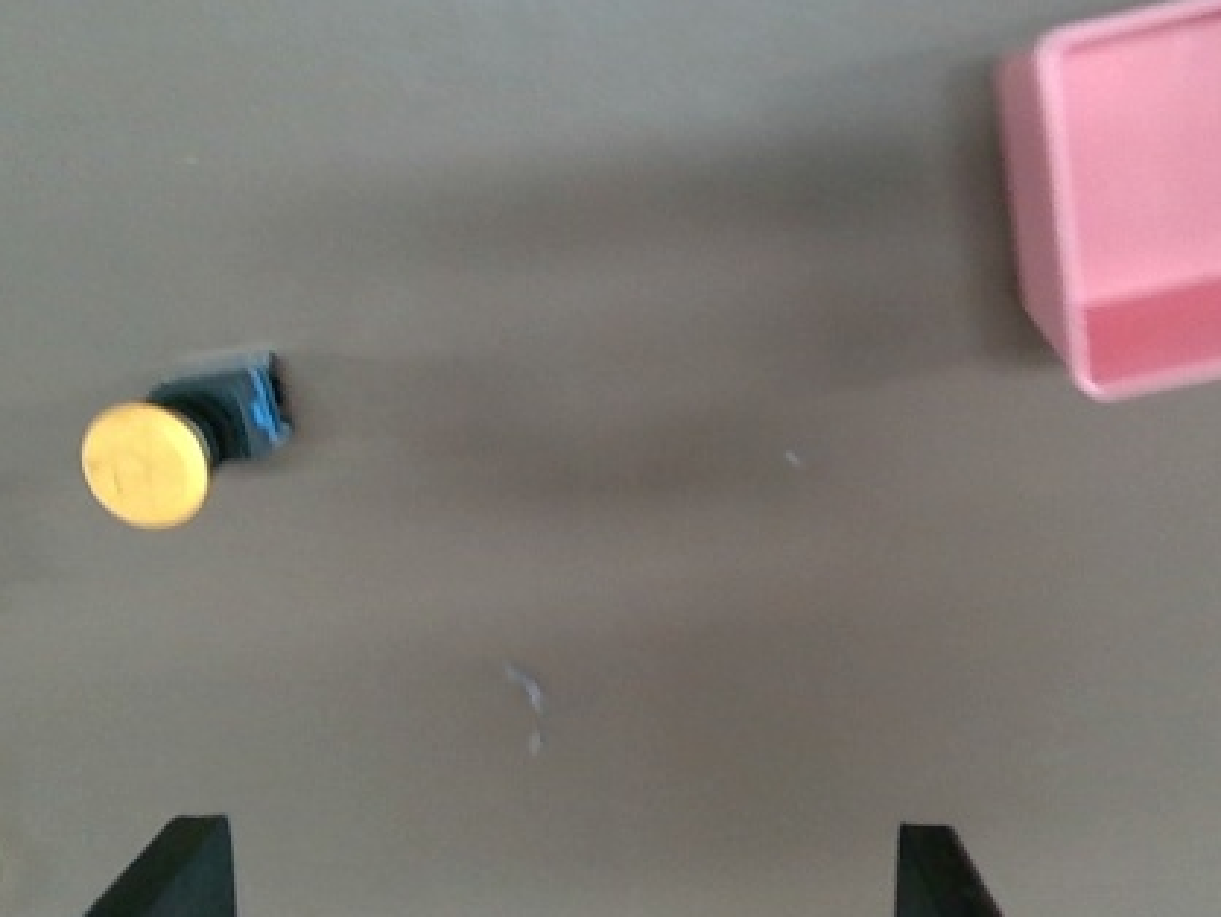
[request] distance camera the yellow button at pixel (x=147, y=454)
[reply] The yellow button at pixel (x=147, y=454) appears at a camera distance of 33.9 cm.
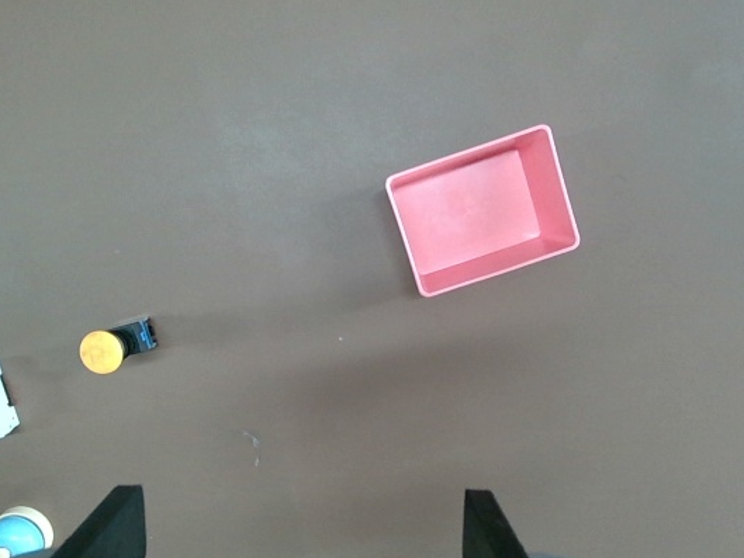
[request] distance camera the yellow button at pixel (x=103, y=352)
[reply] The yellow button at pixel (x=103, y=352) appears at a camera distance of 47.5 cm.
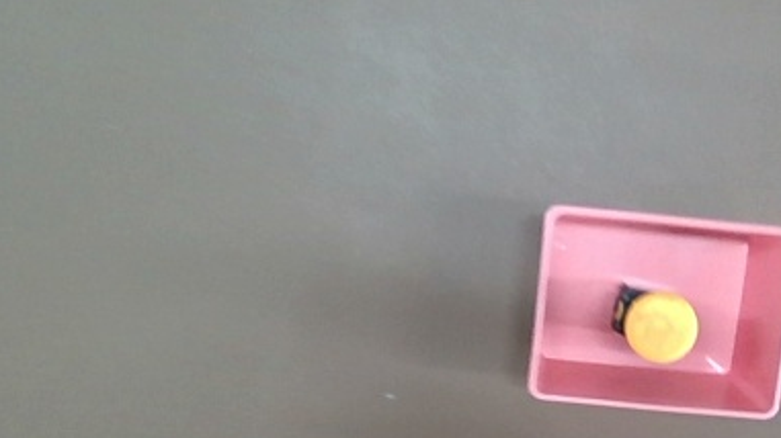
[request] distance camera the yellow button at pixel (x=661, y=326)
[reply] The yellow button at pixel (x=661, y=326) appears at a camera distance of 43.0 cm.
